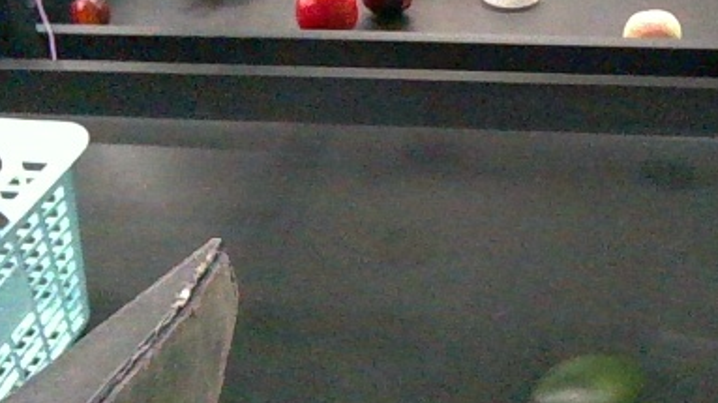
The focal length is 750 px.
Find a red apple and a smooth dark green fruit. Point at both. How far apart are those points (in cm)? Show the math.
Red apple: pixel (325, 6), depth ≈ 112.5 cm
Smooth dark green fruit: pixel (587, 392), depth ≈ 53.8 cm
Offset in the image plane ≈ 45.5 cm
Depth offset = 112.5 - 53.8 = 58.7 cm
Total distance = sqrt(offset in the image plane^2 + depth offset^2) = sqrt(45.5^2 + 58.7^2) = 74.3 cm
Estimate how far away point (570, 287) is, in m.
0.681
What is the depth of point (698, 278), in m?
0.687
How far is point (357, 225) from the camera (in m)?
0.763
